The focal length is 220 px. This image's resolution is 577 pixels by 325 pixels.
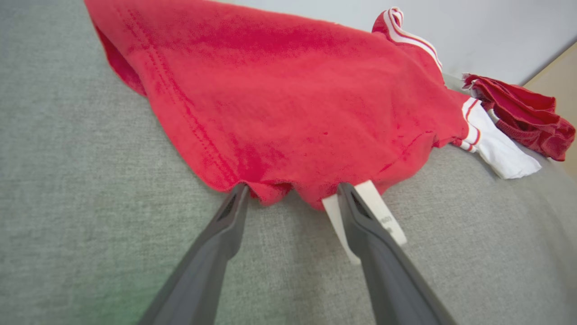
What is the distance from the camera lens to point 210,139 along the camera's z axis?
0.374ft

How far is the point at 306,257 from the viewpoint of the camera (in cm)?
10.4

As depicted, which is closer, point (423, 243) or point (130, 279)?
point (130, 279)

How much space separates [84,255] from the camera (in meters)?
0.077

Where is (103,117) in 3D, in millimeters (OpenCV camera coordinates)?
(-94, -20, 112)

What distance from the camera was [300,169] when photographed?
10.9 centimetres

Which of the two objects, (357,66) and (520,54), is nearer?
(357,66)

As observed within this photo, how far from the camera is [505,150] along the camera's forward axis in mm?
226

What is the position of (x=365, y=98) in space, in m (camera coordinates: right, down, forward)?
(0.047, -0.034, 0.130)

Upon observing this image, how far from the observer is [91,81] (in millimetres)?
125

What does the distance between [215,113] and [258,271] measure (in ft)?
0.259

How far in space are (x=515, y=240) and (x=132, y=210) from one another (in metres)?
0.258

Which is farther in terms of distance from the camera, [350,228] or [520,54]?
[520,54]

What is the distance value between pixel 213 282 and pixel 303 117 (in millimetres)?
82

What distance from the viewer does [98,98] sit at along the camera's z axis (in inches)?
4.67

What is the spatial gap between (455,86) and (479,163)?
0.223m

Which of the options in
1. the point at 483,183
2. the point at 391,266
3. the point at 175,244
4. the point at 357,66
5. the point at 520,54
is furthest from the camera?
the point at 520,54

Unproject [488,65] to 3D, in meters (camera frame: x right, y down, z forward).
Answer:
(0.845, -0.382, 0.883)

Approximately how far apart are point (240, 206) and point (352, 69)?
0.113 m

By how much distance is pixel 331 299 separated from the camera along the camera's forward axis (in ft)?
0.322

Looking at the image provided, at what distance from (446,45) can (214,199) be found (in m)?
0.966

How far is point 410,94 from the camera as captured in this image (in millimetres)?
171

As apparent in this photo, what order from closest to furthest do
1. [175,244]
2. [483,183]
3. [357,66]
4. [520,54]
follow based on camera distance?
[175,244]
[357,66]
[483,183]
[520,54]
